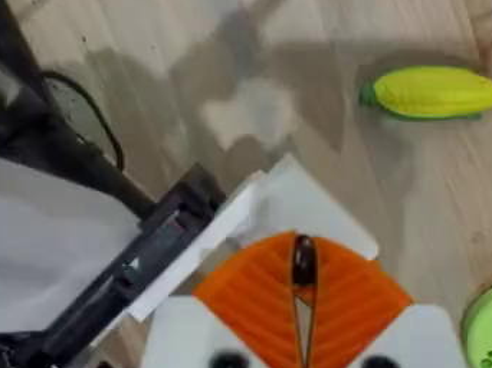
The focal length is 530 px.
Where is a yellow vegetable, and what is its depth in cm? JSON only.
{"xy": [419, 92], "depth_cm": 32.4}
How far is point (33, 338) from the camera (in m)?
0.198
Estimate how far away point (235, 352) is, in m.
0.115
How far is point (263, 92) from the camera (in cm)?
35.6
